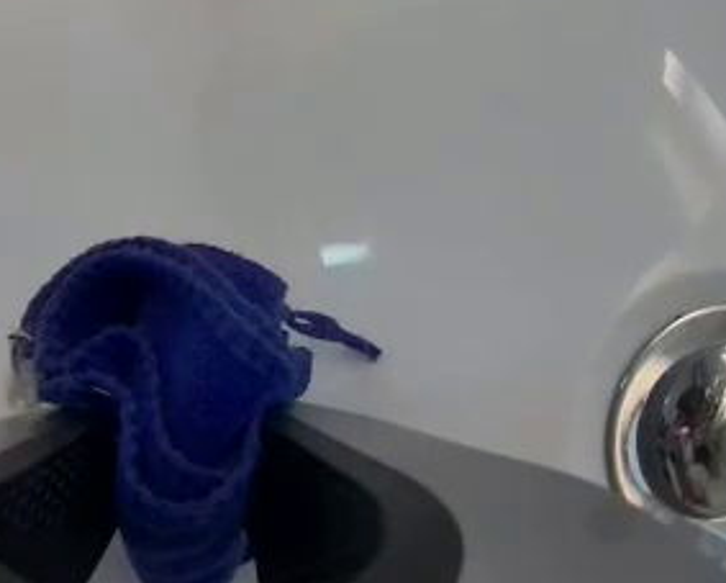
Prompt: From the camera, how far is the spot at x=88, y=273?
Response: 7.7 cm.

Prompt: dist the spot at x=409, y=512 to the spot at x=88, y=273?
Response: 8.5 cm.

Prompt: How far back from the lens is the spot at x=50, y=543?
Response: 6.3 cm.

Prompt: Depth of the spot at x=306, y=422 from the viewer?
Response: 9.1 cm.

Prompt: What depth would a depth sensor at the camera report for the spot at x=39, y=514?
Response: 5.9 cm.

